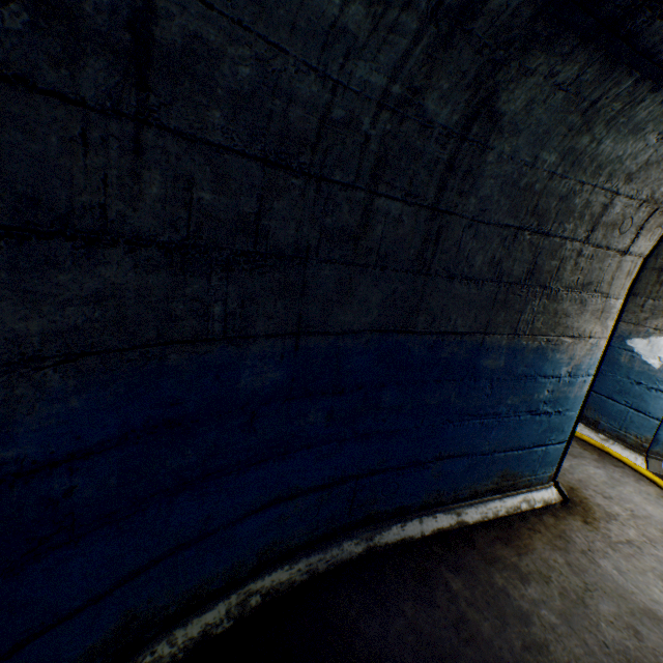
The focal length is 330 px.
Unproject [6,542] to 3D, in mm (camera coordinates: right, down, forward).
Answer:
(-960, 623, 979)

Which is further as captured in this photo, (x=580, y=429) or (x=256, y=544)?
(x=580, y=429)

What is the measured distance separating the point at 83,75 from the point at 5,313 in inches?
24.1

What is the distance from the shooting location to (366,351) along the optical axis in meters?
1.82

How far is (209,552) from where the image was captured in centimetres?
162

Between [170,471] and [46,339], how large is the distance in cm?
71

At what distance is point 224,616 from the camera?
1.73m

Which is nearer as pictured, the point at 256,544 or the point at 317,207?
the point at 317,207

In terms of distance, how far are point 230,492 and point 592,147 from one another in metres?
2.60

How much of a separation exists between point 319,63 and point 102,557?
192 centimetres

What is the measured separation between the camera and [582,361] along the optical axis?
8.83ft

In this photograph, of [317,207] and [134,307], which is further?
[317,207]

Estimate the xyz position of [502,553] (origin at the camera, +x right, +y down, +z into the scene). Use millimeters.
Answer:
(1278, 1656, 2471)

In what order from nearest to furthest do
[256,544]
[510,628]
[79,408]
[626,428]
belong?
1. [79,408]
2. [256,544]
3. [510,628]
4. [626,428]

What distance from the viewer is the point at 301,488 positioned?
1886 millimetres

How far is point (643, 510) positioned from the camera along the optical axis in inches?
126

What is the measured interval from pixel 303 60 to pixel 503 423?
2.60m

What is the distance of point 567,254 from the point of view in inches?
87.7

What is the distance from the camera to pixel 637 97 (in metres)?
1.58

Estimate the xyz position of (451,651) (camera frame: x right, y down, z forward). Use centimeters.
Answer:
(65, 174, 181)

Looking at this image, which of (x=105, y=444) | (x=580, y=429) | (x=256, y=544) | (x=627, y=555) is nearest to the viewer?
(x=105, y=444)

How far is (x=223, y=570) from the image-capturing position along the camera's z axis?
1715 millimetres

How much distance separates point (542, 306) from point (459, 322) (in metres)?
0.72
